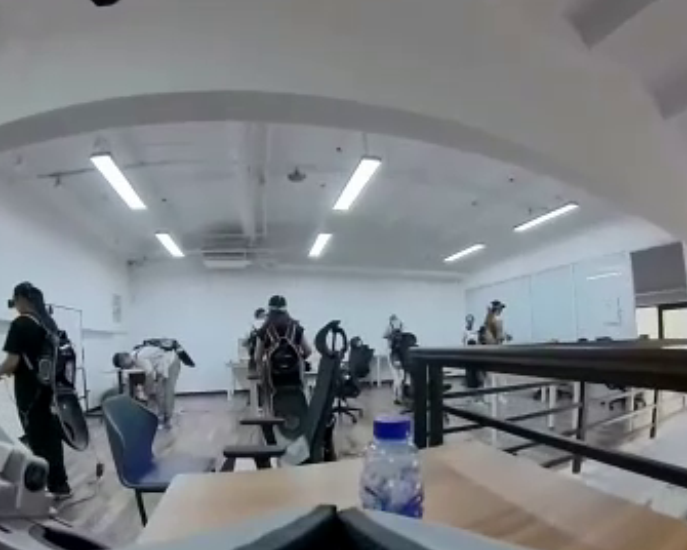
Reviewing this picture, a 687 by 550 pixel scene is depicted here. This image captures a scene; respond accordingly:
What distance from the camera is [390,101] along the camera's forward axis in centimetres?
159.0

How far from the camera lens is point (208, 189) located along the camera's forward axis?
13.588 ft

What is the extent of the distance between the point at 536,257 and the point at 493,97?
410.3cm

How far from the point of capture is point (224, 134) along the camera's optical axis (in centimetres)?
330.7

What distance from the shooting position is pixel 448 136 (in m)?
1.776

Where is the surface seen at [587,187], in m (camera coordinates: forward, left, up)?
(2.161, -1.877, 0.772)

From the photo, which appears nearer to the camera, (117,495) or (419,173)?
(117,495)

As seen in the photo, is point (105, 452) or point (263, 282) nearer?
point (105, 452)

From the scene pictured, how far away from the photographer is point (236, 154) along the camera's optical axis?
3.586 m

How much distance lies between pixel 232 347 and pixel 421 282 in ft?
11.446

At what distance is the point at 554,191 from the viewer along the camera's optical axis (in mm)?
4027

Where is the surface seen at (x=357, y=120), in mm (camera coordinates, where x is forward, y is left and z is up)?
(1652, -78, 822)

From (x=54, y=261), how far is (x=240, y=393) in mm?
3577

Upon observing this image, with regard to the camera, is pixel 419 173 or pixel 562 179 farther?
pixel 419 173

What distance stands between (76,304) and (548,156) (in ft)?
19.102

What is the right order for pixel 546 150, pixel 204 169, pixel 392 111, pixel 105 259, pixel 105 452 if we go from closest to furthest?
1. pixel 392 111
2. pixel 546 150
3. pixel 105 452
4. pixel 204 169
5. pixel 105 259

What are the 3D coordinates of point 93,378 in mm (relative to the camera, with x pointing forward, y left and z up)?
(4011, 4088, -1463)

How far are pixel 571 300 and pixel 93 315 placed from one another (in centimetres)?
774.5

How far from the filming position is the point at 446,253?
562.9 cm

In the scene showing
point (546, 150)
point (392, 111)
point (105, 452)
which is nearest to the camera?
point (392, 111)

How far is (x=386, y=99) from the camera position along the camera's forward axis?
1.585m

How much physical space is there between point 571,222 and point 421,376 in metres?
4.638

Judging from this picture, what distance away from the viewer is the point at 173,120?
147.2cm
